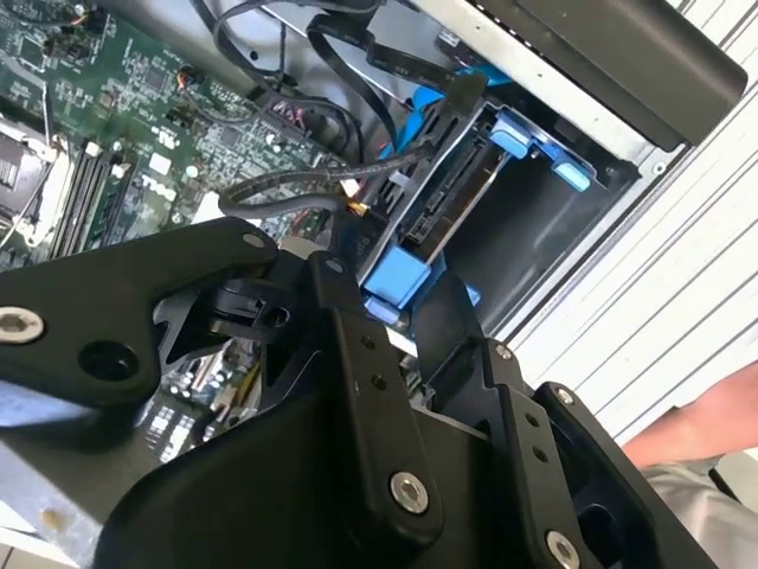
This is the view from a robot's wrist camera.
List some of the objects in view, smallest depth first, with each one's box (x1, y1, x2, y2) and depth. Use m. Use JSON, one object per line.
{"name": "black cable", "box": [307, 14, 455, 148], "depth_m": 0.155}
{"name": "black cable", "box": [219, 143, 433, 219], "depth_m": 0.176}
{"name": "black cable", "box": [180, 87, 258, 124], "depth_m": 0.322}
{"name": "green motherboard", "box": [0, 0, 334, 269], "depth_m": 0.332}

